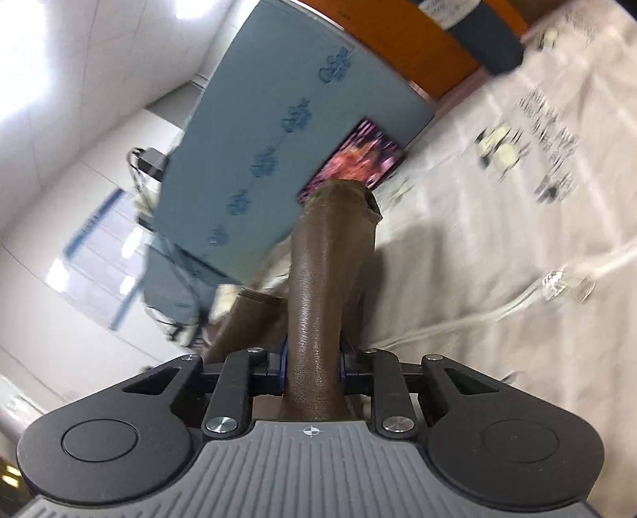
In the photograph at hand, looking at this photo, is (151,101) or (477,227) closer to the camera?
(477,227)

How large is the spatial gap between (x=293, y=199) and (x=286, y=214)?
3.0 centimetres

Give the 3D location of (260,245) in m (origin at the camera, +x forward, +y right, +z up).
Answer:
(0.514, -0.100, 0.024)

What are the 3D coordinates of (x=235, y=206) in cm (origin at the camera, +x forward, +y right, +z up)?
(46.5, -13.2, 8.4)

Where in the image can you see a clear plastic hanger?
(560,286)

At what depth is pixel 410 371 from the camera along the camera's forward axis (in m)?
0.086

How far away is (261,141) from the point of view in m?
0.388

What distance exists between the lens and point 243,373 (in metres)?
0.080

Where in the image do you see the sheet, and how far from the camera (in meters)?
(500, 238), 0.150 meters

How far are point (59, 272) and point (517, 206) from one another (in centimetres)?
262.8

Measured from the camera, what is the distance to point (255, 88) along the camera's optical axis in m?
0.338

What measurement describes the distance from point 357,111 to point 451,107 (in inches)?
4.63

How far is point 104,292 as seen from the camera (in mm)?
1876

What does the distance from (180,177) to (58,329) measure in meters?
2.094

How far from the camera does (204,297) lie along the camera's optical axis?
2.268ft

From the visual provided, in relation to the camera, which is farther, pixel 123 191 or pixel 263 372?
pixel 123 191

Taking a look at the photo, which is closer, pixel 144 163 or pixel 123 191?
pixel 144 163

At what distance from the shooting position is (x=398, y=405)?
6.3 centimetres

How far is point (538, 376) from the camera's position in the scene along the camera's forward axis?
0.087 m
